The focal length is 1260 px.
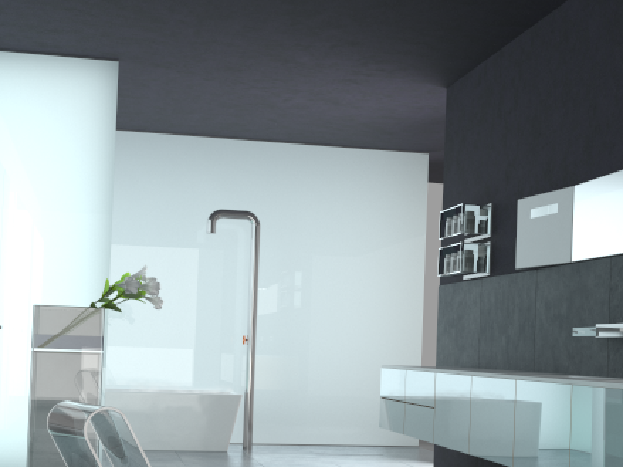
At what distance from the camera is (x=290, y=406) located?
1568cm

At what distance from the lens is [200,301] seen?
15607 millimetres

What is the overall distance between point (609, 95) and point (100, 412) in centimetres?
390

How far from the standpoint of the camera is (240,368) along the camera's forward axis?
1562 centimetres

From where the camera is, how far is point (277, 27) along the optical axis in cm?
1037

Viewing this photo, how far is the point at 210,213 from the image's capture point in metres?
15.7

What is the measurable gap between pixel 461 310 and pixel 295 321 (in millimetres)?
4770

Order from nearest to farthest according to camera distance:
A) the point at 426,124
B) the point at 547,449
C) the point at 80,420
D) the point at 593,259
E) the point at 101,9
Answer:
the point at 80,420 < the point at 547,449 < the point at 593,259 < the point at 101,9 < the point at 426,124

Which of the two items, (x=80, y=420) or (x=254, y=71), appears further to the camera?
(x=254, y=71)

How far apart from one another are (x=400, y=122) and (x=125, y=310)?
4.09 m

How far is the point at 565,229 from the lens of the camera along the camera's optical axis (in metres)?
8.74

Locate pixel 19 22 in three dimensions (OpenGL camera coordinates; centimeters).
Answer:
(-237, 171, -1066)

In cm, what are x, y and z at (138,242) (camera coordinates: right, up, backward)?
(-209, -12, -1555)

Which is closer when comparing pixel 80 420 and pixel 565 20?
pixel 80 420

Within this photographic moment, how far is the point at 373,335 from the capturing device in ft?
52.3

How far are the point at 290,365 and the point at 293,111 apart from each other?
348 centimetres

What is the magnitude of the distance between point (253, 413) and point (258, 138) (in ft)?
11.2

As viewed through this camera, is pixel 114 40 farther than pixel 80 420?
Yes

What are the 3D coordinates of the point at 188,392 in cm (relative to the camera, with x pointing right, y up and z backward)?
(-148, -192, -1521)

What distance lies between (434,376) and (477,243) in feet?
5.53

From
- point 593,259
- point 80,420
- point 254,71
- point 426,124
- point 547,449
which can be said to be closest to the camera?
point 80,420

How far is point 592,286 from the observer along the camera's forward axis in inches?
325

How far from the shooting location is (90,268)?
38.2 ft
